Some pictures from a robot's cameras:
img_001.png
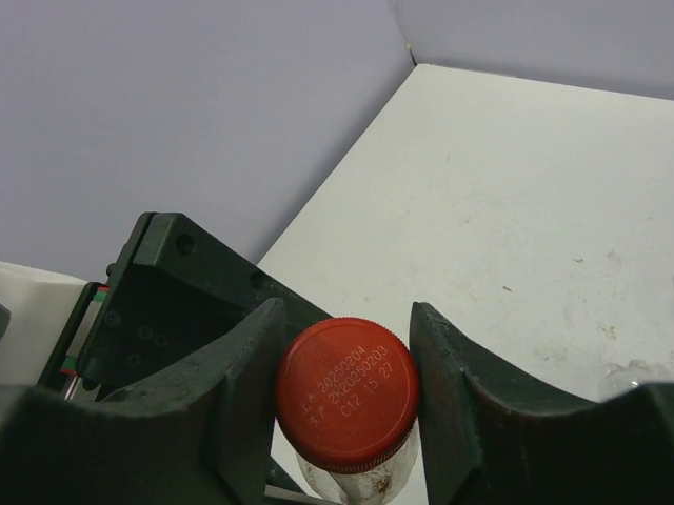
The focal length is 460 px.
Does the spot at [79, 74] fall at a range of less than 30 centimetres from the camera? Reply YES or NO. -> NO
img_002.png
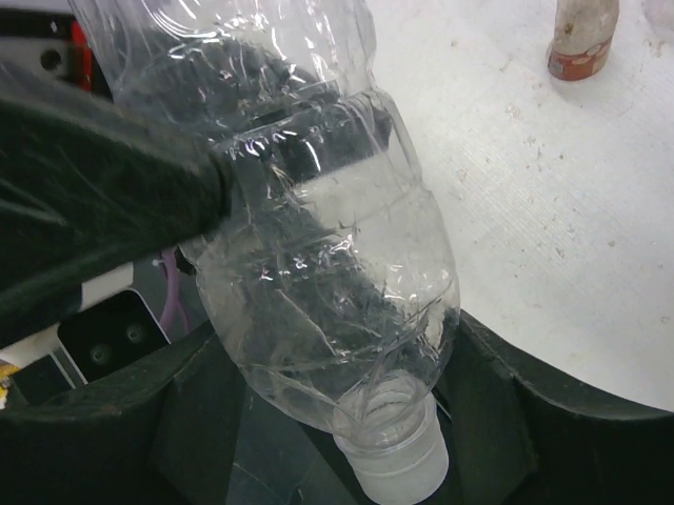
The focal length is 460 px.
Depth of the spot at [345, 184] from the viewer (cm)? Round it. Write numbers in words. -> ten centimetres
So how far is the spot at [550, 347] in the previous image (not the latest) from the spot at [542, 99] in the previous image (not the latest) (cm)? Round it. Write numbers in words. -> forty-one centimetres
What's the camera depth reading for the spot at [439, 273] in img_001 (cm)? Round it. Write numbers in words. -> sixty-three centimetres
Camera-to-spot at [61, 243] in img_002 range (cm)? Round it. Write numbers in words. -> nine centimetres
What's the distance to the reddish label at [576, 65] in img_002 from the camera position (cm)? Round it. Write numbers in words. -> thirty-nine centimetres
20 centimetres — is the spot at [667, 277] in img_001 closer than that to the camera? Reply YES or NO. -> NO
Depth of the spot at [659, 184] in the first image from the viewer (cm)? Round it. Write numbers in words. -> fifty-five centimetres
